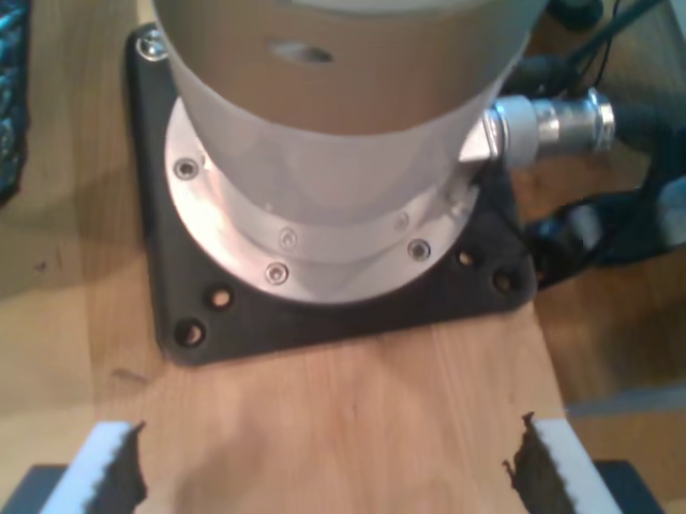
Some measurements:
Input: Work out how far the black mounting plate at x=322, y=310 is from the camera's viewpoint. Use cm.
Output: From the viewpoint of this photo, the black mounting plate at x=322, y=310 is 23.4 centimetres away.
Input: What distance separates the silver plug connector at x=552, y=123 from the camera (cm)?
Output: The camera sees the silver plug connector at x=552, y=123 at a depth of 22.9 centimetres.
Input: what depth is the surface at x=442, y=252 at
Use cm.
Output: From the look of it, the surface at x=442, y=252 is 23.9 centimetres from the camera.
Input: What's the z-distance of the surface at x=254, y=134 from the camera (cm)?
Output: The estimated depth of the surface at x=254, y=134 from the camera is 13.8 centimetres.
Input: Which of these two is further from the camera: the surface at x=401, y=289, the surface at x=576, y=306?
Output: Comparing the surface at x=401, y=289 with the surface at x=576, y=306, the object at greater depth is the surface at x=576, y=306.
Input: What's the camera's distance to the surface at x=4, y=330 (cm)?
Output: In this image, the depth of the surface at x=4, y=330 is roughly 24.0 centimetres.
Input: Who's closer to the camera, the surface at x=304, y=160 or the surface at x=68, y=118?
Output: Measured from the camera, the closer of the surface at x=304, y=160 and the surface at x=68, y=118 is the surface at x=304, y=160.
